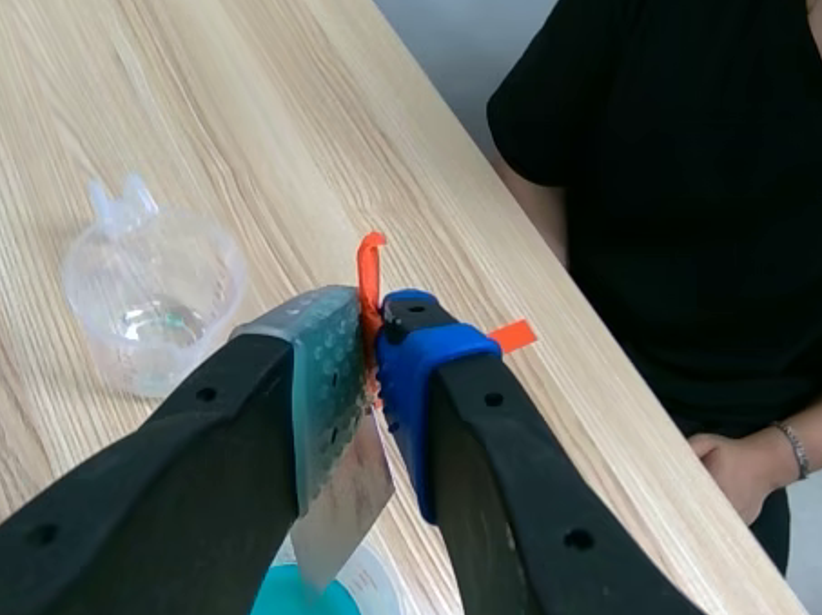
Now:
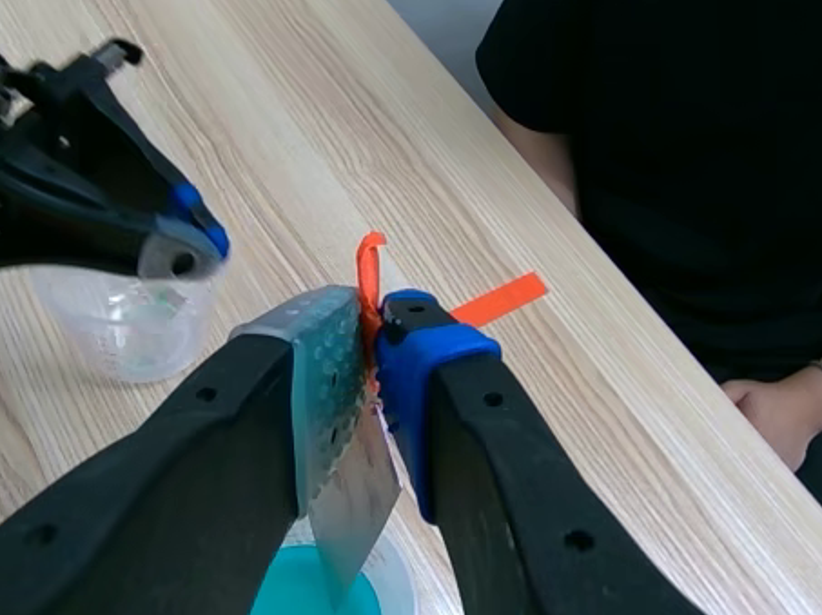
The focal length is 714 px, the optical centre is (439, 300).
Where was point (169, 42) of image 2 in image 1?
[198, 69]
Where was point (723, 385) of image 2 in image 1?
[691, 439]
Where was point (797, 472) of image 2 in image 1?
[751, 526]
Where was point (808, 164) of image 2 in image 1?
[785, 243]
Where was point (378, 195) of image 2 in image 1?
[385, 233]
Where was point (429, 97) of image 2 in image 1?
[439, 143]
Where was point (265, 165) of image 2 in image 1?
[281, 196]
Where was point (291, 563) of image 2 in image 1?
[283, 580]
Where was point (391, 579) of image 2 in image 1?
[374, 602]
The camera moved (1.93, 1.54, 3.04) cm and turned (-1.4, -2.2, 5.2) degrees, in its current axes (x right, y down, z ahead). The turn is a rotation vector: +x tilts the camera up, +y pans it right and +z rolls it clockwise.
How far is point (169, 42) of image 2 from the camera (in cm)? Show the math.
Match in image 1: (198, 69)
Lens distortion: small
Without the rotation = (198, 69) rotated by (1.4, 2.2, -5.2) degrees = (206, 74)
Shift in x = 206 - 169 = 37 px
Pixels from centre = 206 - 439 = -233 px
Depth = (focal length * move right - pixels from centre * move ahead) / shift = (714 * 1.93 - (-233) * 3.04) / 37 = (1378.02 - (-708.32)) / 37 = 2086.34 / 37 = 56.4 cm
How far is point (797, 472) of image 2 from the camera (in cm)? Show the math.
Match in image 1: (751, 526)
Lens distortion: small
Without the rotation = (751, 526) rotated by (1.4, 2.2, -5.2) degrees = (801, 480)
Shift in y = 480 - 472 = 8 px, too small to triangulate
Depth ~ 67.4 cm
